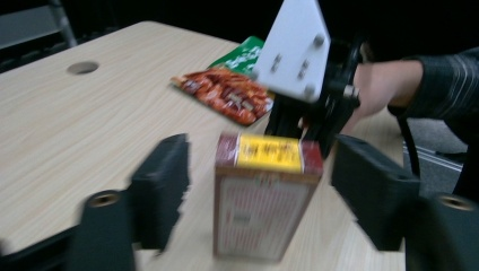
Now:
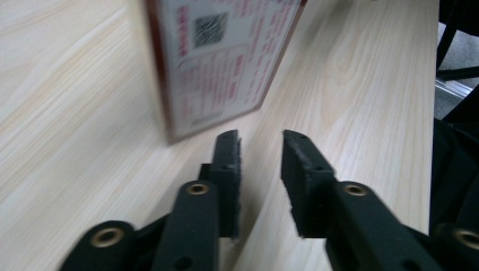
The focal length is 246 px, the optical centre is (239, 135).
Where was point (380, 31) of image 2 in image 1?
hidden
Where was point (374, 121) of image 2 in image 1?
[359, 238]
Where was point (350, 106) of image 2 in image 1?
[341, 227]
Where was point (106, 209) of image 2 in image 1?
out of view
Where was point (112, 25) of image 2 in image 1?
hidden
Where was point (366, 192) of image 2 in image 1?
on the gripper
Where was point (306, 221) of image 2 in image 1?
on the gripper
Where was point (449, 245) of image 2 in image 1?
on the gripper
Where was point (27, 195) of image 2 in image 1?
out of view
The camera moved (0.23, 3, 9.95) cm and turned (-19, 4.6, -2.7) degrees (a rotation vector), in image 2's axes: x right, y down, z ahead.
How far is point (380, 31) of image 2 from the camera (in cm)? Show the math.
Match in image 1: hidden, so can't triangulate
Depth by eye ≈ 20.9 cm
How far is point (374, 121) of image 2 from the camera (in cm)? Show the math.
Match in image 1: (359, 238)
Lens distortion: small
Without the rotation = (359, 238) rotated by (19, -4.6, 2.7) degrees = (325, 154)
Disparity in x = 325 − 374 = -49 px
Pixels from centre = 325 − 239 = 86 px
Depth = (focal length × move right − pixels from centre × move ahead) / disparity = (246 × 0.23 − 86 × 9.95) / (-49) = (56.58 − 855.7) / (-49) = -799.12 / (-49) = 16.3 cm
